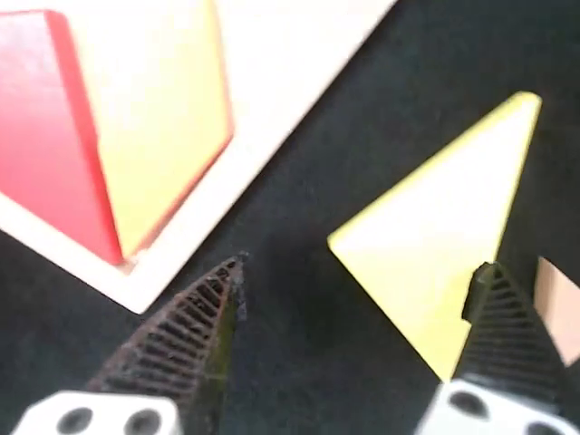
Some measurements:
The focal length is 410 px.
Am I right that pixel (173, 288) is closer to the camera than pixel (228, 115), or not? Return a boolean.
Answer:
False
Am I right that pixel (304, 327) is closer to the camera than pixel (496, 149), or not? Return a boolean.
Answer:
False
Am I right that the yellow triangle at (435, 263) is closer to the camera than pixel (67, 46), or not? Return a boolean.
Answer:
False
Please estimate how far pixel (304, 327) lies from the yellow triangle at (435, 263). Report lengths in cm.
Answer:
4.9 centimeters.
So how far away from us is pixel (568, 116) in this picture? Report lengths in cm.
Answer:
11.8 centimeters.
